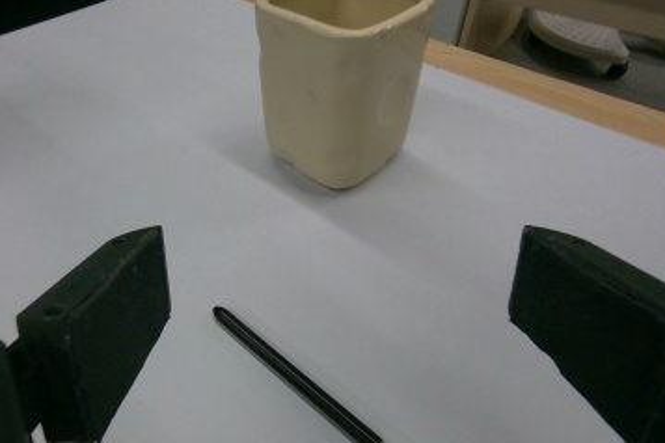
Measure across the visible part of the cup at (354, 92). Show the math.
True span ≈ 9.2 cm
Opposite edges: (263, 92), (414, 92)
Span in the image = 414 - 263 = 151 px
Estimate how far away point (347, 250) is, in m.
0.238
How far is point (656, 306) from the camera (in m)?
0.064
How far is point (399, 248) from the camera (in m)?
0.238
